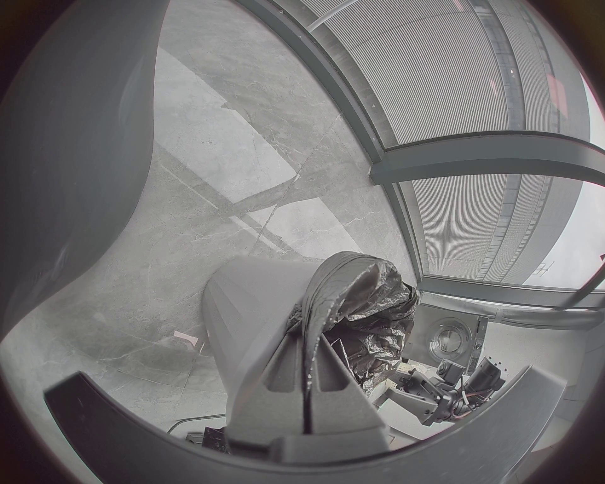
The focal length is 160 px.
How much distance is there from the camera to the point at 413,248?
3.473 feet

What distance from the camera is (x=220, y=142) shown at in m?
0.266

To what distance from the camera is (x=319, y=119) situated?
0.439 metres

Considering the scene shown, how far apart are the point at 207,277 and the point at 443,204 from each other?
42.11 inches

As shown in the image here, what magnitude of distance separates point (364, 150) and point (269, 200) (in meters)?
0.520

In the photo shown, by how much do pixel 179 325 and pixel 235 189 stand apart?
0.277 metres

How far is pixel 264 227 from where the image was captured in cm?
34.2

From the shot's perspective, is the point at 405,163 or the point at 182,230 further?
the point at 405,163

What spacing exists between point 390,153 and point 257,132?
57.8 cm

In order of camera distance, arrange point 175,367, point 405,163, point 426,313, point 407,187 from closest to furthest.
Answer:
1. point 175,367
2. point 405,163
3. point 407,187
4. point 426,313

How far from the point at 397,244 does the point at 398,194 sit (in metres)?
0.314

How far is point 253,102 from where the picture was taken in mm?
297

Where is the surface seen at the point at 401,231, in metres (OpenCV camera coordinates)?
(0.635, -0.069, 0.952)

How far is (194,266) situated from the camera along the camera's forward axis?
0.253 metres

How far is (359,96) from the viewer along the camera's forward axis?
474 millimetres

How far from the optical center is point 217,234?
278 mm

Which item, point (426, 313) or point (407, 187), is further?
point (426, 313)

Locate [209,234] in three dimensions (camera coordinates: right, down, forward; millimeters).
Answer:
(-166, -14, 269)

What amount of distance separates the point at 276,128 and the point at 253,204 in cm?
20.3

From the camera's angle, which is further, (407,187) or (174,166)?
(407,187)

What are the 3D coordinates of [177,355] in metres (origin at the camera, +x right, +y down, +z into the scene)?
(-0.235, 0.213, 0.221)

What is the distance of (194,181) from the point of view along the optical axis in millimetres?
244

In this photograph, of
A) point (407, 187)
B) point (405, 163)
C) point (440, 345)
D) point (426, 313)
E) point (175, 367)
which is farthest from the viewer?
point (426, 313)
